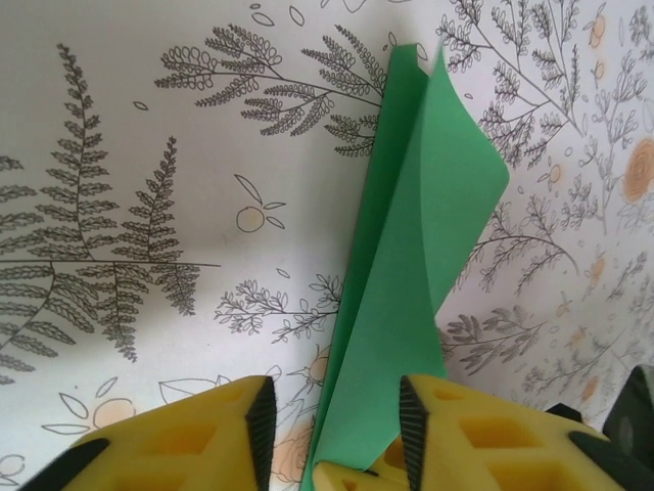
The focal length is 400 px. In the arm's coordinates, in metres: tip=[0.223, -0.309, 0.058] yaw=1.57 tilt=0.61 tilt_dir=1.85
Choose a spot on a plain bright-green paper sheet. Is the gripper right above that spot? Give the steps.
Plain bright-green paper sheet: pixel (436, 179)
Spot straight below the gripper: (260, 321)
Error right in the image ≈ 0.070 m
Error up in the image ≈ 0.040 m
Image right, in the arm's axes = (cos(yaw), sin(yaw)) = (cos(1.57), sin(1.57)) = (0.001, 1.000)
Image up, in the arm's axes = (-sin(yaw), cos(yaw)) = (-1.000, 0.001)
Move = error right × image right + error up × image up = 0.070 × (0.001, 1.000) + 0.040 × (-1.000, 0.001) = (-0.040, 0.070) m
New position = tip + move = (0.223, -0.309) + (-0.040, 0.070) = (0.183, -0.239) m
Length of the move = √((-0.040)² + 0.070²) = 0.081 m
Lined up (within 0.02 m)? 0.081 ≥ 0.02, so no
